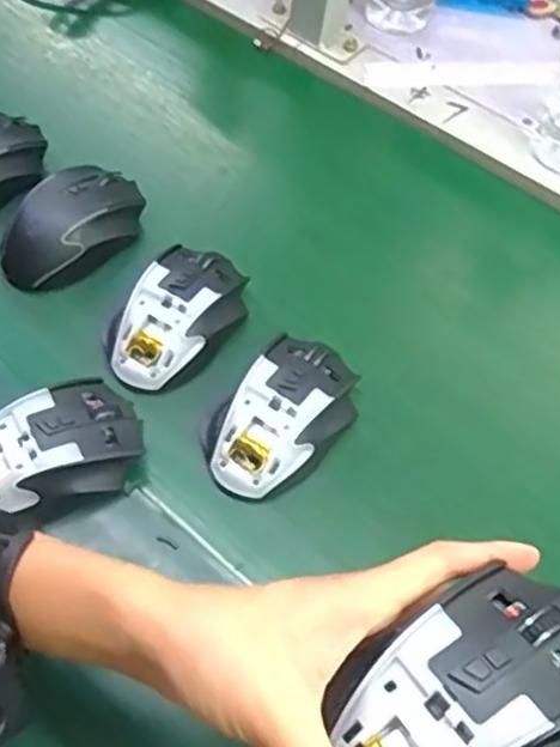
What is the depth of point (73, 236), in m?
0.54
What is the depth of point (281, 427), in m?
0.46
